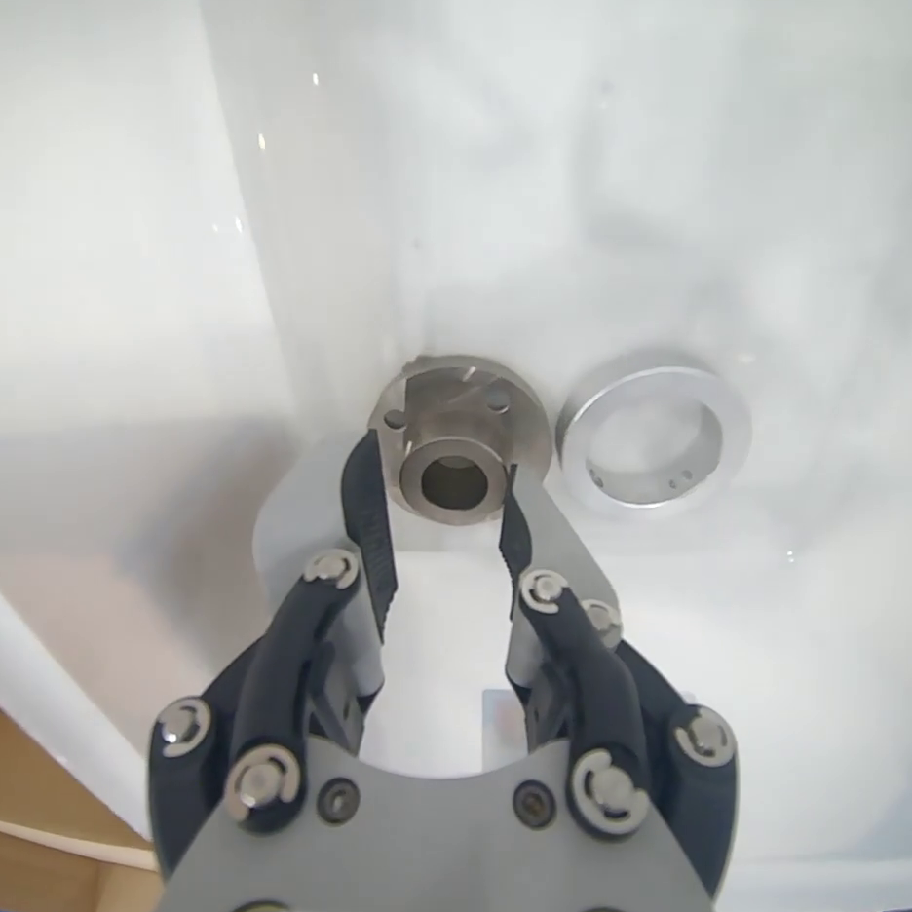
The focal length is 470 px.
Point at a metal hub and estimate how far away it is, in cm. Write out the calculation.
Location: (459, 434)
Edge pixels: (438, 356), (487, 520)
Size in pixels = √((487 − 438)² + (520 − 356)²) = 171 px
Actual size ≈ 4.9 cm
Distance from the camera = focal length × actual size ÷ size in pixels = 470 × 4.9 ÷ 171 = 13.5 cm
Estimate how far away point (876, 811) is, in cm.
26.8
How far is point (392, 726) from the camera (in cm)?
26.0
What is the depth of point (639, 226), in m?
0.11
